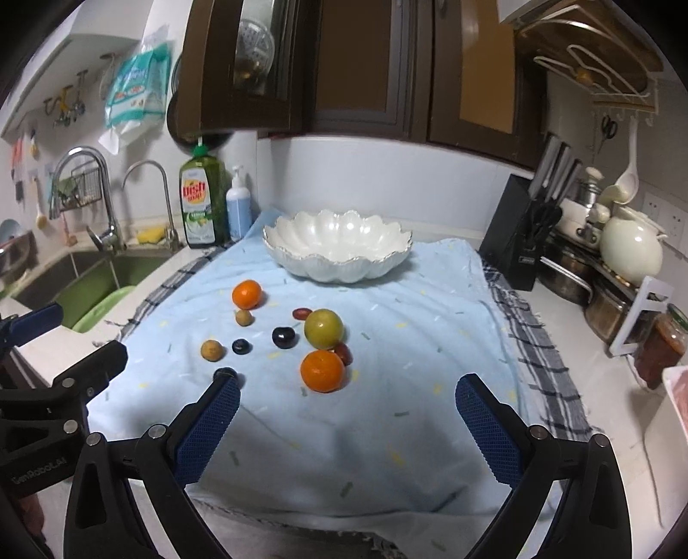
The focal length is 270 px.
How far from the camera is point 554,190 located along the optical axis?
13.66 inches

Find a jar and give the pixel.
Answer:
(660, 348)

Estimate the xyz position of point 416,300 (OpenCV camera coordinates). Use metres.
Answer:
(0.111, 0.008, 0.416)

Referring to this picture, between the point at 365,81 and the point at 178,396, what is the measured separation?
31.61 inches

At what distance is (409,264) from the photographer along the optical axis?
20.65 inches

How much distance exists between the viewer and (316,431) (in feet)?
0.71

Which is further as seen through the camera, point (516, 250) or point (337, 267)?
point (516, 250)

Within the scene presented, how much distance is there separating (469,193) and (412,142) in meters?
0.19

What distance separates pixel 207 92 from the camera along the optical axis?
0.846ft

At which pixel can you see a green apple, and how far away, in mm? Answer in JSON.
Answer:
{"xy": [324, 329], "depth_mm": 301}

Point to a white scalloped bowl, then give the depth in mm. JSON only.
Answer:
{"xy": [338, 245], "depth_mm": 577}

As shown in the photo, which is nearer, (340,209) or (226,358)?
(226,358)

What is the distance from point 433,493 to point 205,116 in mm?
511

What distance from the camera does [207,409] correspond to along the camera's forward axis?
0.253 feet

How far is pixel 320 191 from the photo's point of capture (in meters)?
0.60

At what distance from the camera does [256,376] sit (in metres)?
0.27

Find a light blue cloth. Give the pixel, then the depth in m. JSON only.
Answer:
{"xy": [409, 336], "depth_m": 0.340}

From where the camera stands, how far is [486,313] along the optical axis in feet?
1.25

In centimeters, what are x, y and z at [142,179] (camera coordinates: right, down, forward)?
(-63.0, -35.7, 57.4)

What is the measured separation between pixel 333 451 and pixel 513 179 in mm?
558

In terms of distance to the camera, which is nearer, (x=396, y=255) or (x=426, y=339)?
(x=426, y=339)
